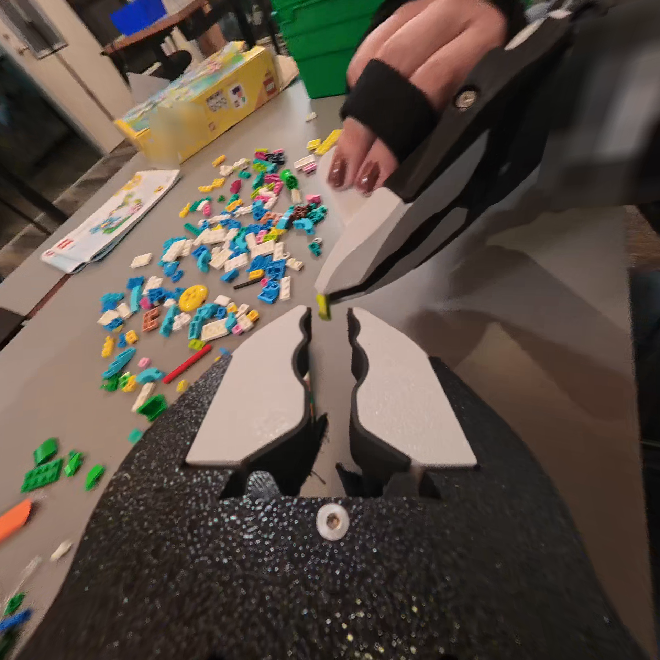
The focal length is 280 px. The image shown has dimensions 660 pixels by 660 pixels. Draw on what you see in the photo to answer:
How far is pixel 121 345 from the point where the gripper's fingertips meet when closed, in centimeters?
24.5

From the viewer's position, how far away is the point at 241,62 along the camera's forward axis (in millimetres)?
453

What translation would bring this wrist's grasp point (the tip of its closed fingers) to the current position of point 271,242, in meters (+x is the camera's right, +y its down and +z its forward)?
(-0.060, -0.079, 0.137)

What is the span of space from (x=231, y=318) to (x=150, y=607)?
0.21 m

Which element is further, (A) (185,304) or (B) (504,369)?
(A) (185,304)

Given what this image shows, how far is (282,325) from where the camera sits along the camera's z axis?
0.11m

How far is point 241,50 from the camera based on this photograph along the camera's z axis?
1.598 feet

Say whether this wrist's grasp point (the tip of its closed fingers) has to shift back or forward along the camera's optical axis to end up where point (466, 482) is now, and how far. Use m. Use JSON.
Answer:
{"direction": "back", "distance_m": 0.084}

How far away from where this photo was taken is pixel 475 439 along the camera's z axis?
6.8 centimetres

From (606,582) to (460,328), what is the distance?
12.7 cm

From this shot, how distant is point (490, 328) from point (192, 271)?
0.29 meters

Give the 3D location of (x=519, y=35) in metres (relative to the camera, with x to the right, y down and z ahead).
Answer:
(0.071, -0.111, 0.104)

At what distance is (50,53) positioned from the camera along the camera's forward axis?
6.735 ft

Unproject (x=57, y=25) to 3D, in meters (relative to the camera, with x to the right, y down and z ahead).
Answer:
(-2.648, -2.959, 2.688)

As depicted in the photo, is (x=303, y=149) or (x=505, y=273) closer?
(x=505, y=273)

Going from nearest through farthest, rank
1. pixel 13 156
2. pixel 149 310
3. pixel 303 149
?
pixel 149 310, pixel 303 149, pixel 13 156

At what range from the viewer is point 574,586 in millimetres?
45

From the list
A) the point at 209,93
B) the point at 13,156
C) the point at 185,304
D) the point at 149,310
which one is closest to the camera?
the point at 185,304

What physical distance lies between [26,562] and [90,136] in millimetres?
4331

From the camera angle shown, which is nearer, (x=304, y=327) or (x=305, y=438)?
(x=305, y=438)

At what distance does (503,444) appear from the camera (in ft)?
0.22

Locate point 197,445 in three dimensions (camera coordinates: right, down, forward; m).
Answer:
(-0.032, 0.028, 0.066)

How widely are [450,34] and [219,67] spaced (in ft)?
1.82

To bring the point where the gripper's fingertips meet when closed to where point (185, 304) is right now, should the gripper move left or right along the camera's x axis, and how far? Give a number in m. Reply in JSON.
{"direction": "left", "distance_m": 0.142}

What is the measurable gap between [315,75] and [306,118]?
0.223 ft

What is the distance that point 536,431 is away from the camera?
142 mm

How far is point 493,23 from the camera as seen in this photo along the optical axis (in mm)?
106
